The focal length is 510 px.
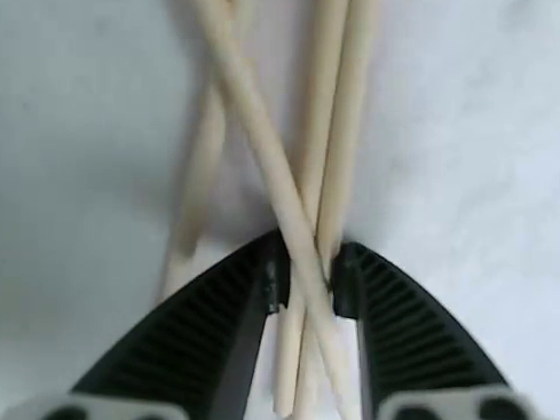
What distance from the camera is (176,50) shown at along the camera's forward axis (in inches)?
4.89

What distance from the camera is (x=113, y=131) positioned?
0.134 m

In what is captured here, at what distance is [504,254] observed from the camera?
0.466ft

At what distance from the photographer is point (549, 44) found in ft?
0.373

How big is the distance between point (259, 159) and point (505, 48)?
64mm

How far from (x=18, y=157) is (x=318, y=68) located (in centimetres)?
8.1

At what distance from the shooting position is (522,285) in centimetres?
14.7

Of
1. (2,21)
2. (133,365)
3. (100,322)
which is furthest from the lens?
(100,322)

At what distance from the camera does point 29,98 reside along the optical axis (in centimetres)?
13.2

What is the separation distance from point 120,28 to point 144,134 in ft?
0.085

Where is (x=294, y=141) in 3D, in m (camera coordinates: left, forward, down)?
(-0.004, 0.133, -0.018)

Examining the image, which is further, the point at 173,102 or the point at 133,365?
the point at 173,102

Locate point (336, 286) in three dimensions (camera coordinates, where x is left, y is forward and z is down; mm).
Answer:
(-14, 130, 19)

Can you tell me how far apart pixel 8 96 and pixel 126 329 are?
0.075 m

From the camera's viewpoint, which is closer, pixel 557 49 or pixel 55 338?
pixel 557 49

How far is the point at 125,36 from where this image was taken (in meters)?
0.122

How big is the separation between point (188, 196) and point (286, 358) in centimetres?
5.5

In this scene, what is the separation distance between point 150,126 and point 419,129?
68mm

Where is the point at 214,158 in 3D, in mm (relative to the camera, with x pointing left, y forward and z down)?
(17, 133, -13)

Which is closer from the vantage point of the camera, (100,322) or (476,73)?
(476,73)

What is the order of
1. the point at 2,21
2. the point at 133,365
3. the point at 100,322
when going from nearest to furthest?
the point at 133,365
the point at 2,21
the point at 100,322

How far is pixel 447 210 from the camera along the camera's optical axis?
13.7 cm

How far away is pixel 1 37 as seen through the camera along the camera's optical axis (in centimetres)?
12.5
